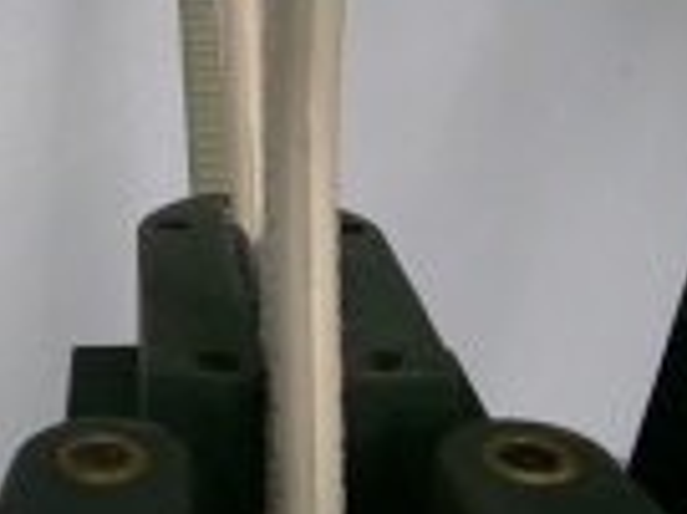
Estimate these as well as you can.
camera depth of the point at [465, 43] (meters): 0.24
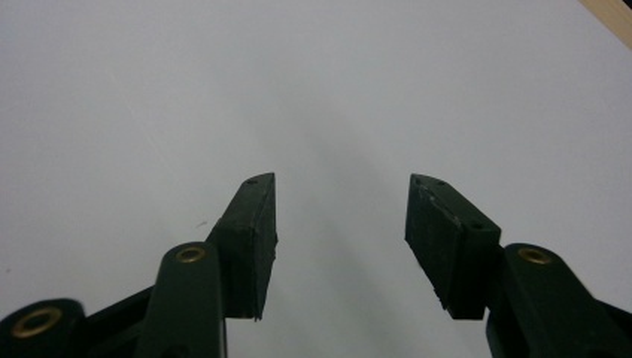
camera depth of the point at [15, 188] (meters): 0.17
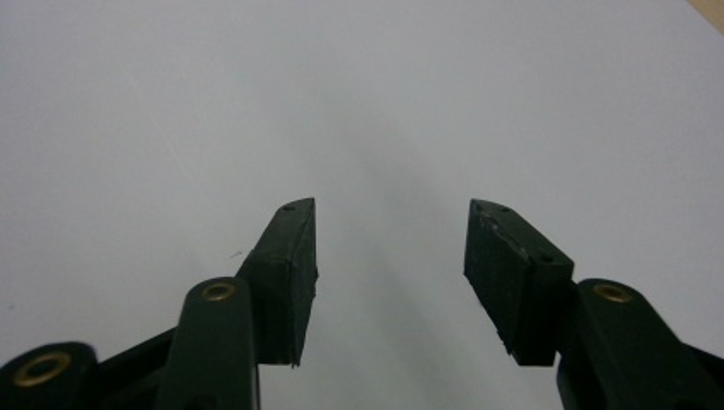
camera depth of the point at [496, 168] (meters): 0.22
